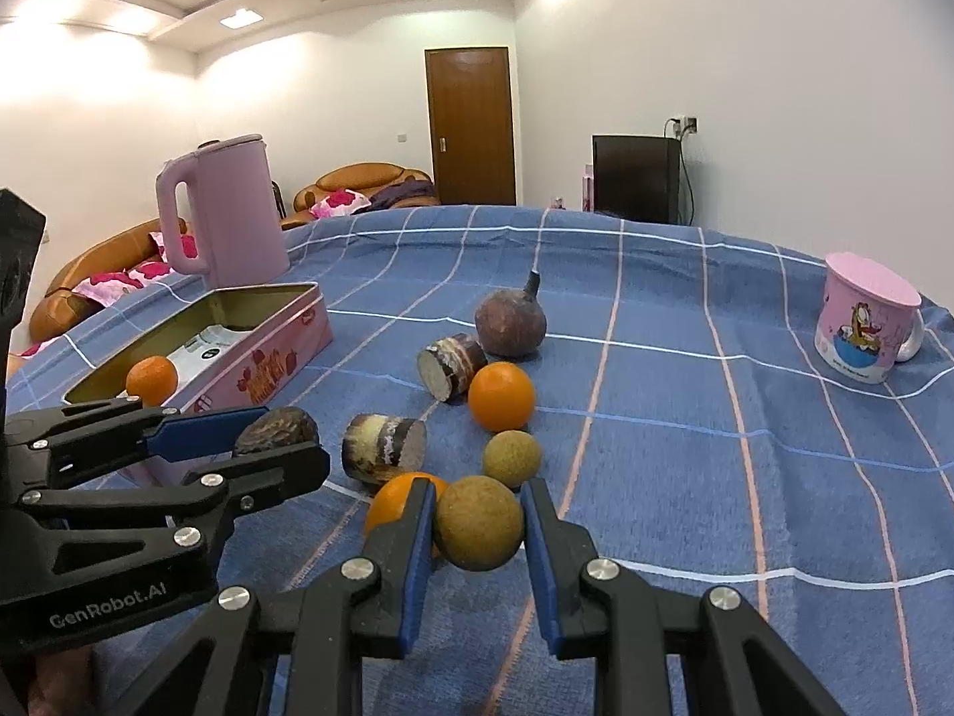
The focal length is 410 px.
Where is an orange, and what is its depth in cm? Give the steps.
Pixel: (501, 398)
Endpoints: (468, 397), (534, 397)
Span in pixels = 534 - 468 = 66 px
Actual span ≈ 3.4 cm
Distance from the camera = focal length * actual span / span in pixels = 410 * 3.4 / 66 = 21.1 cm
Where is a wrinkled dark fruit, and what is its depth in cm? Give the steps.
Pixel: (512, 326)
Endpoints: (474, 322), (543, 312)
Span in pixels = sqrt((543 - 474)^2 + (322 - 312)^2) = 70 px
Actual span ≈ 4.6 cm
Distance from the camera = focal length * actual span / span in pixels = 410 * 4.6 / 70 = 26.9 cm
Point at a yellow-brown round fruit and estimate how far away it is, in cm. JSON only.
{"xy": [479, 523], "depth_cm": 10.1}
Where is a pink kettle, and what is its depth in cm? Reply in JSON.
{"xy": [226, 178], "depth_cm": 41.8}
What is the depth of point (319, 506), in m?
0.176
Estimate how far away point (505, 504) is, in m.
0.105
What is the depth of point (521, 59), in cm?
325.3
